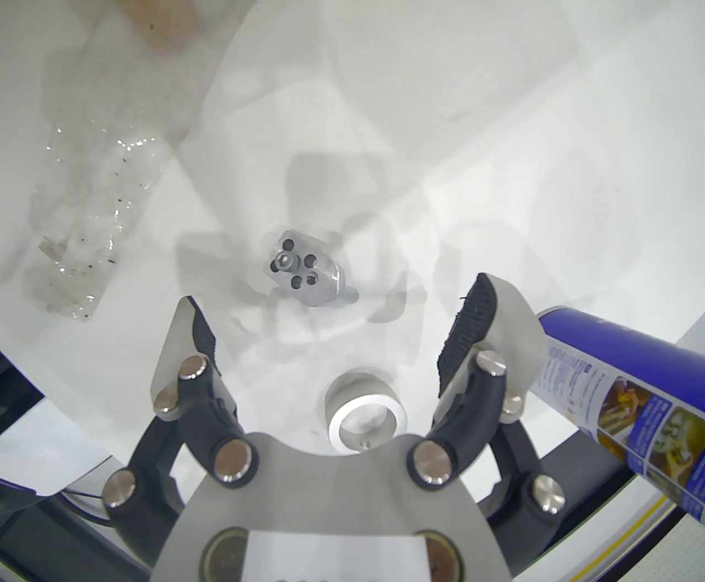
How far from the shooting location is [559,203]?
159 millimetres

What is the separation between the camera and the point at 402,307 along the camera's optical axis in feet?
0.53

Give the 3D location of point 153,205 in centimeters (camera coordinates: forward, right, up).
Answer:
(13.2, -9.4, 3.8)

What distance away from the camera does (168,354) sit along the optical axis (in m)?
0.09

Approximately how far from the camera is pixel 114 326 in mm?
142

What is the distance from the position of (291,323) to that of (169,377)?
0.252 ft

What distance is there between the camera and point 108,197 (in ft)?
0.42

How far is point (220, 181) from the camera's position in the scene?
0.13m

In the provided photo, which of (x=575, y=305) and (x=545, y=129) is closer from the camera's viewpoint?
(x=545, y=129)

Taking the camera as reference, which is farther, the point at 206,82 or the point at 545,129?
the point at 545,129

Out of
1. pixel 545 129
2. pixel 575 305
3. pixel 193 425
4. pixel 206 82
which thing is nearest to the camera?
pixel 193 425

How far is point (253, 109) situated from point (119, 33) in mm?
71

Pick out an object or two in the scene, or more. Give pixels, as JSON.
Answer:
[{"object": "crumpled clear plastic bag", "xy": [82, 220]}, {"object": "spray can", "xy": [622, 408]}, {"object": "metal ring", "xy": [365, 419]}]

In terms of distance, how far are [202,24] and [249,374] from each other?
0.18 metres

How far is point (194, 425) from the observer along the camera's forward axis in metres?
0.07

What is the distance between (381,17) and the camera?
0.410 ft

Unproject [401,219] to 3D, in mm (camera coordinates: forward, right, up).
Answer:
(149, 35, 34)

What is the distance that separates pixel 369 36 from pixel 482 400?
0.17m
